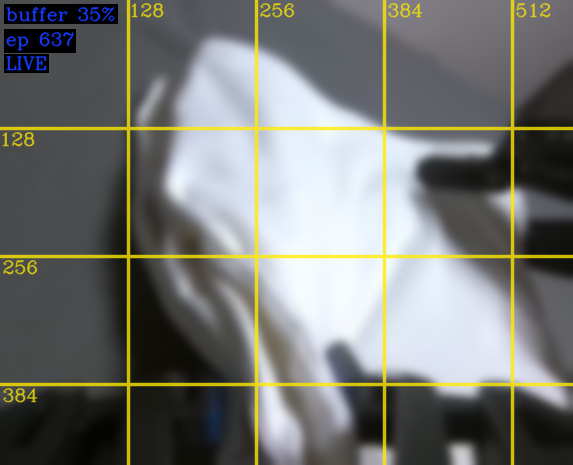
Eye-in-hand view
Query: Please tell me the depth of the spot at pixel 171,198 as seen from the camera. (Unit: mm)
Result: about 136 millimeters
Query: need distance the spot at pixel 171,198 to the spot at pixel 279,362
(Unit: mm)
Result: about 56 millimeters
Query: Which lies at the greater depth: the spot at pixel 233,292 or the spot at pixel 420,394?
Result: the spot at pixel 233,292
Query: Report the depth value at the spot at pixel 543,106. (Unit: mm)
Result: about 2374 millimeters
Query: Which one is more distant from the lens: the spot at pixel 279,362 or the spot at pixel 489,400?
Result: the spot at pixel 279,362
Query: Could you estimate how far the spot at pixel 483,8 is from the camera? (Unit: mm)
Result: about 1900 millimeters
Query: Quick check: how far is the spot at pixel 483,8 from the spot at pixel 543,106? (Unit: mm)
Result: about 780 millimeters
